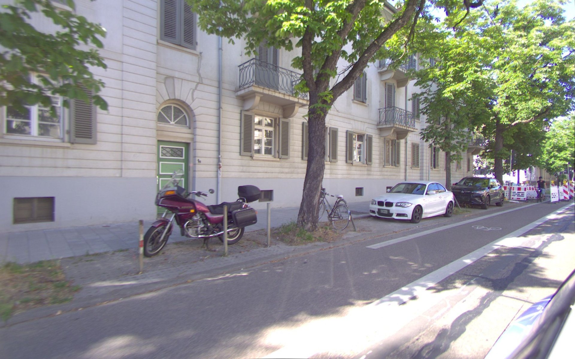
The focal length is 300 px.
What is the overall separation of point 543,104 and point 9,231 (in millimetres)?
23137

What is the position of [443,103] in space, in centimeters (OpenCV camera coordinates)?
(740, -324, 1375)

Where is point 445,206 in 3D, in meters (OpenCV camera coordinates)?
(6.06, 1.11, 11.17)

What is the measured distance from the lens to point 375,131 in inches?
686

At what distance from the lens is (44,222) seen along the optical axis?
725cm

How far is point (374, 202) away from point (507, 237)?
4.11 meters

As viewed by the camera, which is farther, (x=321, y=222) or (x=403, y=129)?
(x=403, y=129)

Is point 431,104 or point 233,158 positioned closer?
point 233,158

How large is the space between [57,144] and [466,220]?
42.2 feet

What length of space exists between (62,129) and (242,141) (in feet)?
18.0

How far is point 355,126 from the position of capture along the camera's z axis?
1616cm

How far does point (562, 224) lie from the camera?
961cm

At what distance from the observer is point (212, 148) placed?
34.4 ft

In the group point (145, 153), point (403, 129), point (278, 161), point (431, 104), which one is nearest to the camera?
point (145, 153)

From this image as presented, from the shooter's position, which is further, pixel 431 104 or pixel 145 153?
pixel 431 104

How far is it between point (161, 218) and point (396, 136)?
1704cm

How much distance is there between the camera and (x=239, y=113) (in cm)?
1116

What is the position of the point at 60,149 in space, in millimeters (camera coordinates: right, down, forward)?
(-5587, -651, 7426)

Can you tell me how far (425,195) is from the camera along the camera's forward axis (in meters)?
10.4

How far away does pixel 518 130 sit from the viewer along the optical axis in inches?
902

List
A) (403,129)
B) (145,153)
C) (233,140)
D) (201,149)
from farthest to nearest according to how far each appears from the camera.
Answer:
(403,129)
(233,140)
(201,149)
(145,153)

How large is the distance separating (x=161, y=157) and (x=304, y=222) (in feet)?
17.4

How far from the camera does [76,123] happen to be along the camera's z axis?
7606 mm
